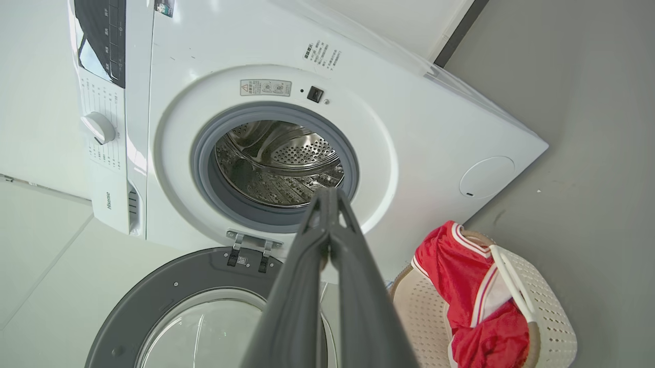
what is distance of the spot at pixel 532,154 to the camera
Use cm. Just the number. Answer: 49.3
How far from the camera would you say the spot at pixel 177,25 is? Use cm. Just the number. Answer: 34.0
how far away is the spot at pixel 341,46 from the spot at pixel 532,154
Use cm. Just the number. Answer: 43.9
